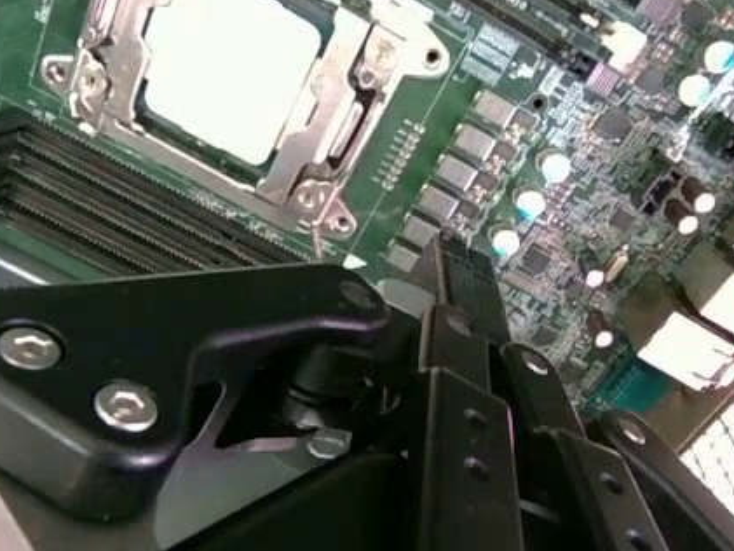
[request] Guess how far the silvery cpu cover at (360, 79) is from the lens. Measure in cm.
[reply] 20 cm
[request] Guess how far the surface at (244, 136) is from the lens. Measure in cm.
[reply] 20 cm
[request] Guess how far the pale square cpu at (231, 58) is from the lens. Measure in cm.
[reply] 19 cm
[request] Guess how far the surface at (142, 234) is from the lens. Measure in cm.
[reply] 23 cm
